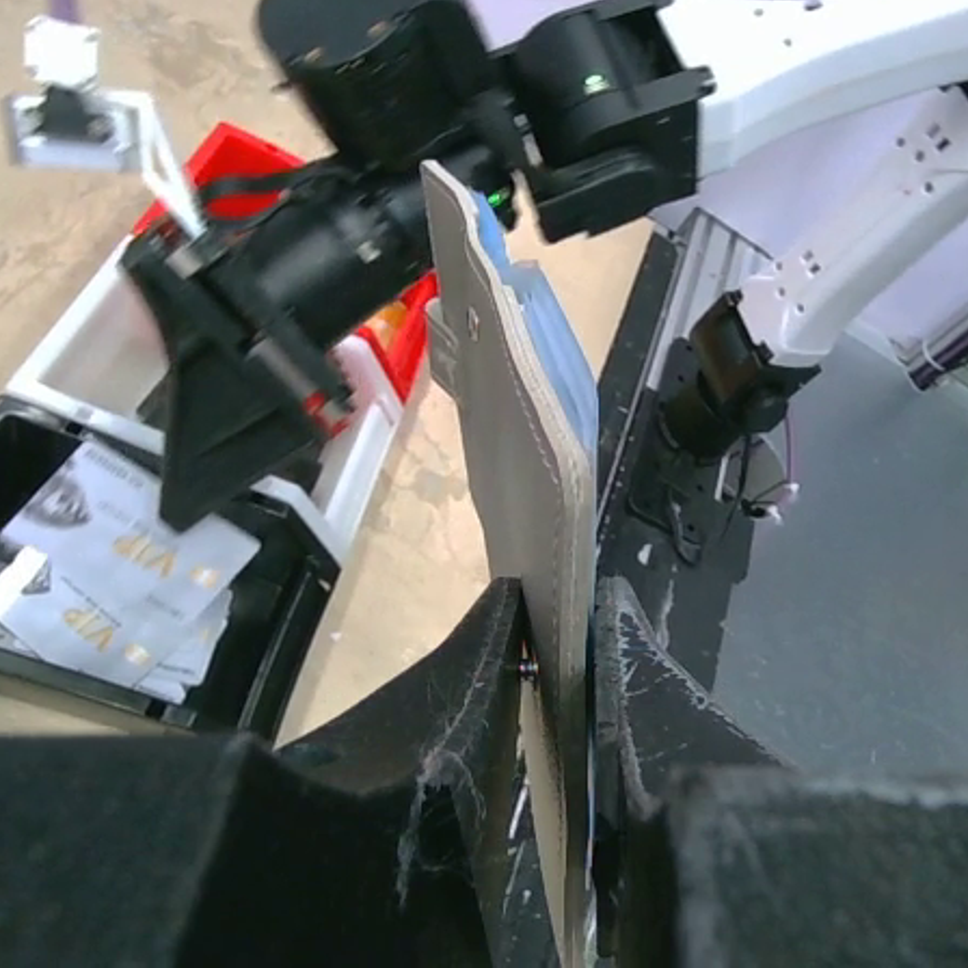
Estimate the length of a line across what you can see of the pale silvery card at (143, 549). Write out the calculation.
True size: about 9.5 cm
Endpoints: (50, 481), (212, 599)
Size in pixels = sqrt((212 - 50)^2 + (599 - 481)^2) = 200 px
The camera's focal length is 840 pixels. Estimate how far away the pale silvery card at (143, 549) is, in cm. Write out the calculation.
Distance from the camera = focal length * true size / size in pixels = 840 * 9.5 / 200 = 39.9 cm
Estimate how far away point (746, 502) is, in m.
0.695
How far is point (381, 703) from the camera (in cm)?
8.8
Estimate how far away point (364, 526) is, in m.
0.532
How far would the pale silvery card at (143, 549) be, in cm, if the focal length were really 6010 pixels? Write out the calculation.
Distance from the camera = focal length * true size / size in pixels = 6010 * 9.5 / 200 = 285.5 cm
